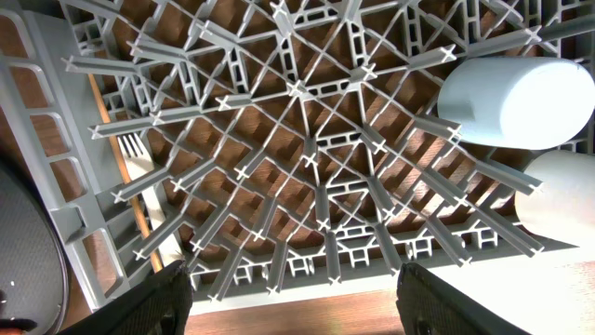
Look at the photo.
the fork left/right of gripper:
left
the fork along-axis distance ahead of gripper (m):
0.213
